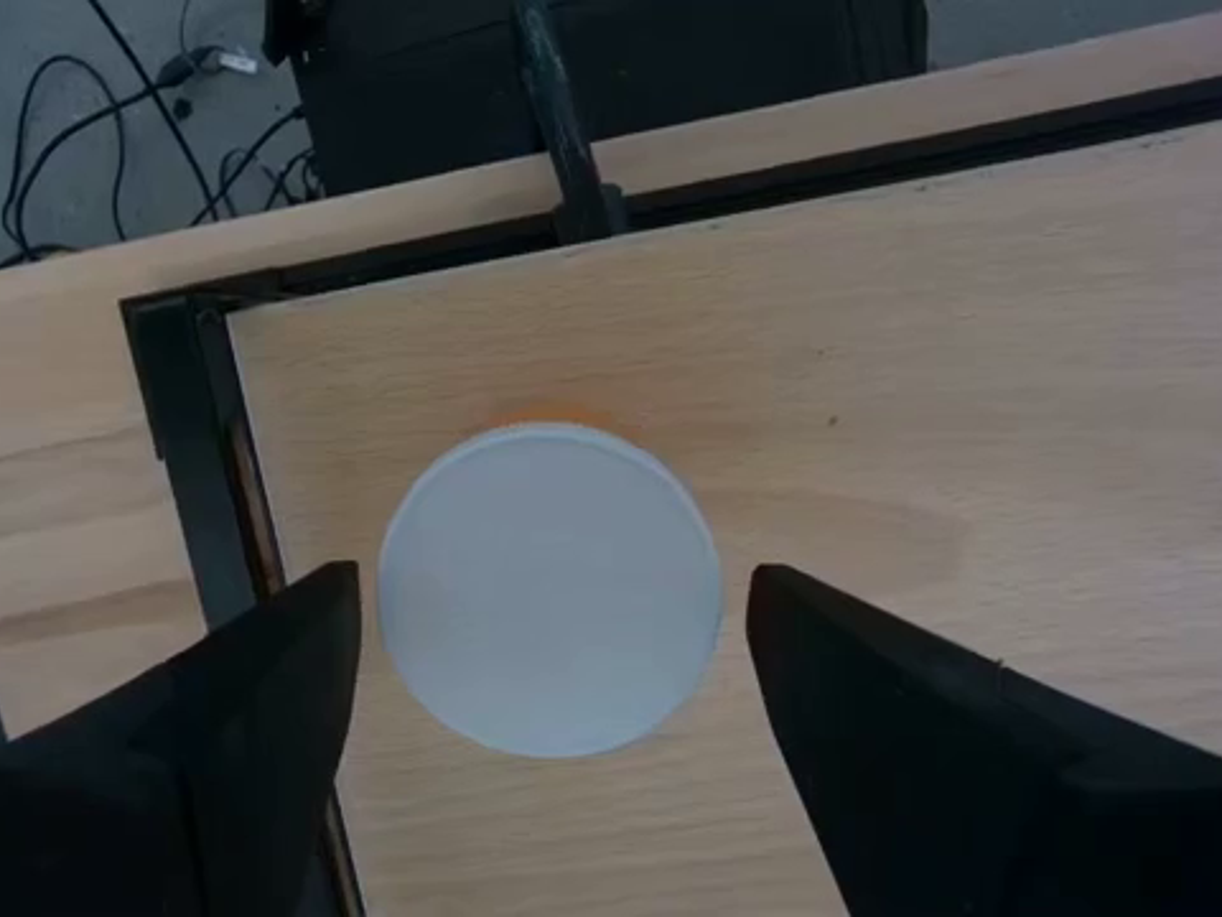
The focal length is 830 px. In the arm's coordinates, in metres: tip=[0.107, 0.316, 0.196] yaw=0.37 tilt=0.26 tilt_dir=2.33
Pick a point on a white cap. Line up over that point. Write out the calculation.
White cap: pixel (551, 551)
Going straight down, the gripper lands at: (570, 610)
Offset right in the image ~ -0.002 m
Offset up in the image ~ 0.011 m
Image right, in the arm's axes = (cos(yaw), sin(yaw)) = (cos(0.37), sin(0.37)) = (0.932, 0.362)
Image up, in the arm's axes = (-sin(yaw), cos(yaw)) = (-0.362, 0.932)
Move = offset right * image right + offset up * image up = -0.002 * (0.932, 0.362) + 0.011 * (-0.362, 0.932) = (-0.006, 0.010) m
New position = tip + move = (0.107, 0.316) + (-0.006, 0.010) = (0.101, 0.326) m
Distance to move = sqrt((-0.006)**2 + 0.010**2) = 0.012 m
Already lined up (within 0.02 m)? 0.012 < 0.02, so yes
